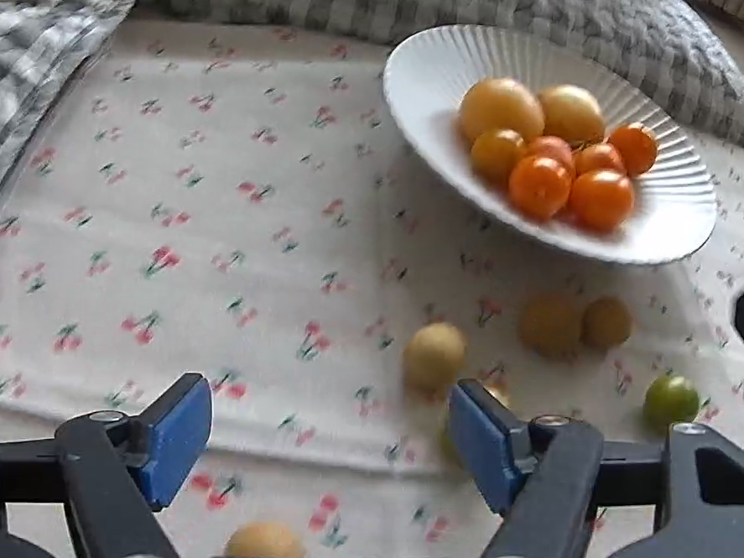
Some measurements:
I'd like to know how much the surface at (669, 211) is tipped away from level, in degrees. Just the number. 30
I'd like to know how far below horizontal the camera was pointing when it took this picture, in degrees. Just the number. 48
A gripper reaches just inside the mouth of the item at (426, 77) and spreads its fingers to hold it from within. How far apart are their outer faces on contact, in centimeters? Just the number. 20
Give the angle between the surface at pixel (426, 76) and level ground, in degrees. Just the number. 30
